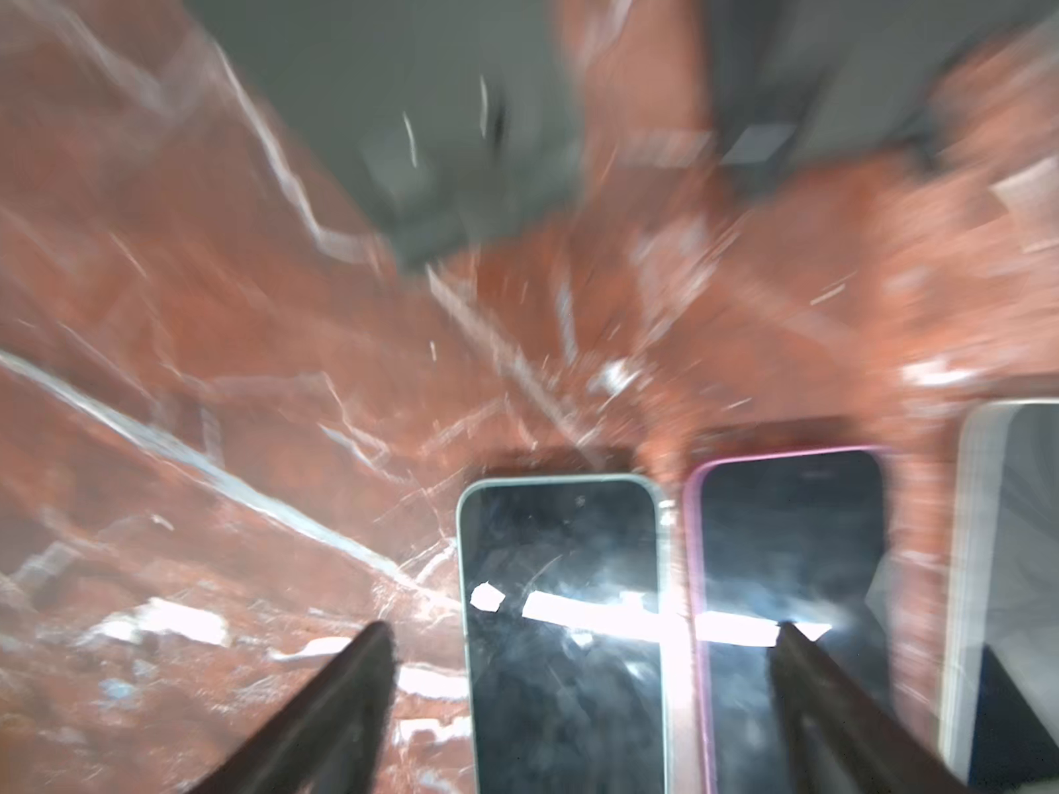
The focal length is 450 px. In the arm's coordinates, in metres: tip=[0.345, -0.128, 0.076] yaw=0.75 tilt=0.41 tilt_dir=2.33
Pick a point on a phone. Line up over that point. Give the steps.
Phone: pixel (565, 541)
Going straight down, the gripper lands at: (578, 537)
Offset right in the picture ≈ -0.005 m
Offset up in the picture ≈ -0.001 m
Picture right, in the arm's axes = (cos(yaw), sin(yaw)) = (cos(0.75), sin(0.75)) = (0.732, 0.682)
Picture up, in the arm's axes = (-sin(yaw), cos(yaw)) = (-0.682, 0.732)
Move = offset right × picture right + offset up × picture up = -0.005 × (0.732, 0.682) + (-0.001) × (-0.682, 0.732) = (-0.003, -0.004) m
New position = tip + move = (0.345, -0.128) + (-0.003, -0.004) = (0.342, -0.132) m
Length of the move = √((-0.003)² + (-0.004)²) = 0.005 m
Lined up already (within 0.02 m)? 0.005 < 0.02, so yes
